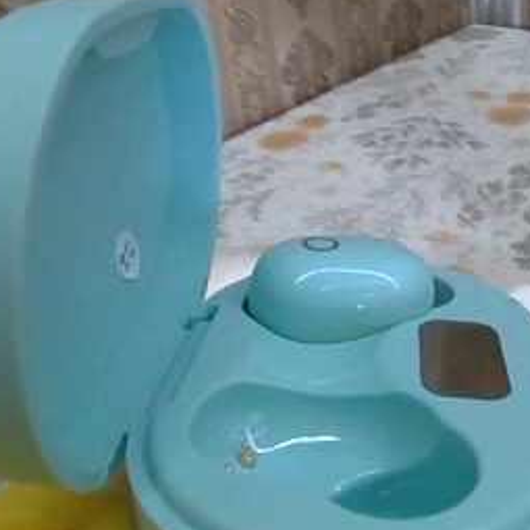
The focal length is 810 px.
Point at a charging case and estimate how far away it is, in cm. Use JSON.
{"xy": [80, 352], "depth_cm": 7.1}
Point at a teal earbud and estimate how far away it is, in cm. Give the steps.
Position in the image: (321, 289)
Edge pixels: (248, 289), (433, 289)
Apparent size = 433 − 248 = 185 px
True size ≈ 2.0 cm
Distance from the camera = focal length × true size ÷ apparent size = 810 × 2.0 ÷ 185 = 8.8 cm
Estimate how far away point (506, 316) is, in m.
0.088
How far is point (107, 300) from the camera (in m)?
0.079
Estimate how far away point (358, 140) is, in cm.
62.8
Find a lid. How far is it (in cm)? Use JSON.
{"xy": [71, 165], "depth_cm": 7.2}
